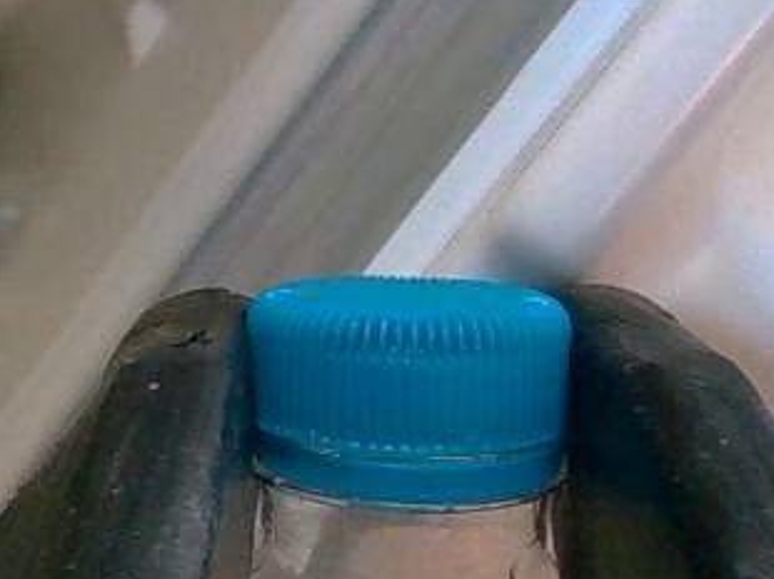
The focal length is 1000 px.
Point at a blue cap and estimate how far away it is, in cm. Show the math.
Position in the image: (405, 393)
Opposite edges: (256, 388), (565, 397)
Apparent span = √((565 − 256)² + (397 − 388)²) = 309 px
Real span ≈ 2.7 cm
Depth = focal length × real span ÷ apparent span = 1000 × 2.7 ÷ 309 = 8.7 cm
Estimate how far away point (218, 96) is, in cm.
24.6
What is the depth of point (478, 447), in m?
0.083
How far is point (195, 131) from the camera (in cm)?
24.7
